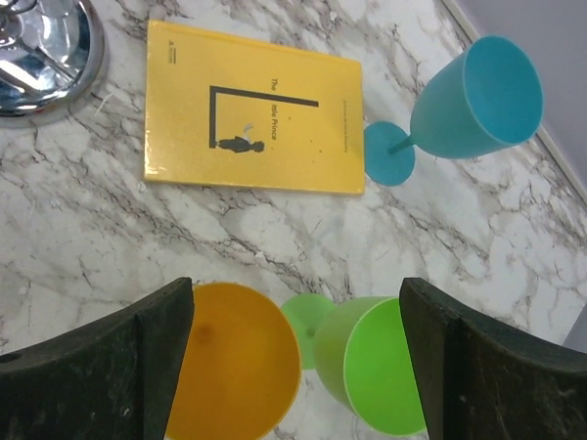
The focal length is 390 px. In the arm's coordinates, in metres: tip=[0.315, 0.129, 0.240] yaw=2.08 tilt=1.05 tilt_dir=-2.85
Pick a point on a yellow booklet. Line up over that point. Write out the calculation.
Yellow booklet: at (247, 112)
Where the gripper would land: (259, 285)
Error right in the image ≈ 0.022 m (as if seen from straight overhead; perspective puts the point's pixel left of the landing spot)
Error up in the image ≈ 0.164 m
Image right, in the arm's axes = (cos(yaw), sin(yaw)) = (cos(2.08), sin(2.08)) = (-0.487, 0.873)
Image up, in the arm's axes = (-sin(yaw), cos(yaw)) = (-0.873, -0.487)
Move = error right · image right + error up · image up = 0.022 · (-0.487, 0.873) + 0.164 · (-0.873, -0.487) = (-0.154, -0.061) m
Target = tip + move = (0.315, 0.129) + (-0.154, -0.061) = (0.161, 0.068) m
Distance to move = √((-0.154)² + (-0.061)²) = 0.166 m
Lined up before moving (within 0.02 m)? 0.166 ≥ 0.02, so no
